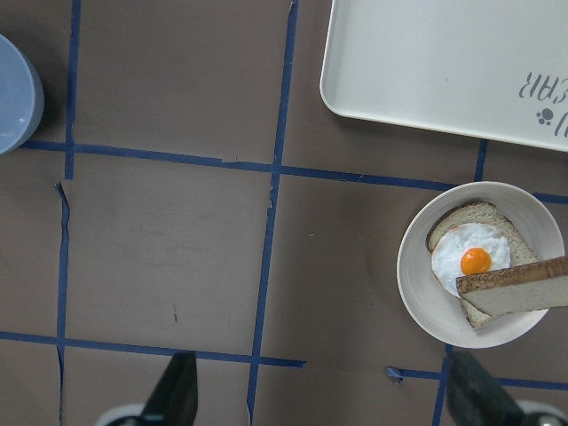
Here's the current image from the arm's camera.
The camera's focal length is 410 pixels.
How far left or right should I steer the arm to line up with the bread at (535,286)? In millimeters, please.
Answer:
right: 208 mm
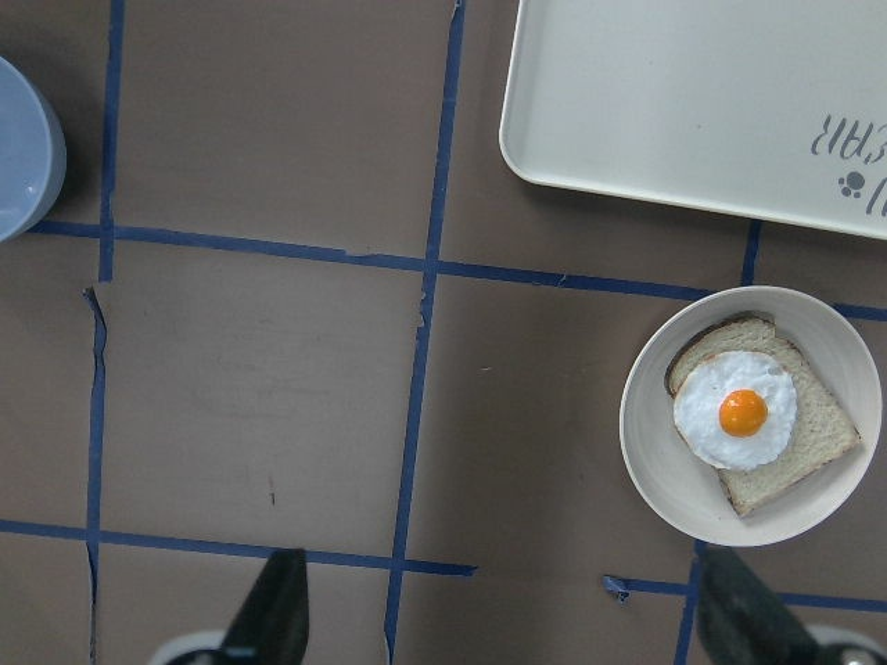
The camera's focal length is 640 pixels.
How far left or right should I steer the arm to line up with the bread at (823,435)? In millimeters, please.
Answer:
right: 273 mm
